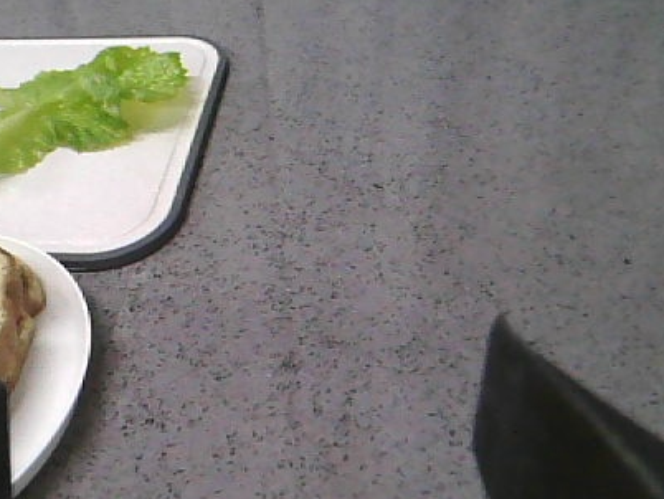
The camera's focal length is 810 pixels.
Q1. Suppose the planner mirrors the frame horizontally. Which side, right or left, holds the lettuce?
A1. right

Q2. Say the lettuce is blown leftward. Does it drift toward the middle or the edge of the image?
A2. the edge

